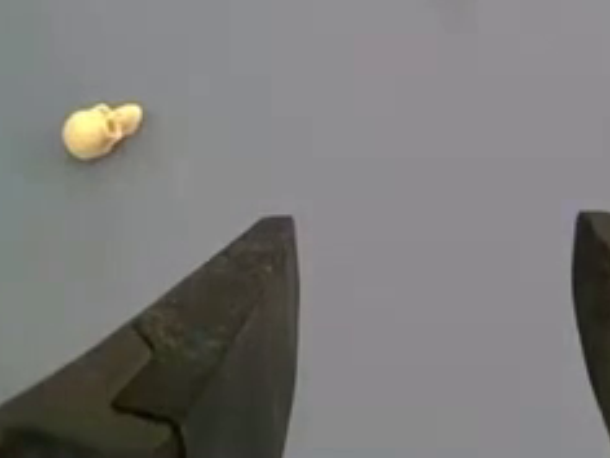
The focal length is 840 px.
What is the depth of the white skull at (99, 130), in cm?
25.7
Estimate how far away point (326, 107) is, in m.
0.277
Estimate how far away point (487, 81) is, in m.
0.284
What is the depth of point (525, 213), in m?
0.269
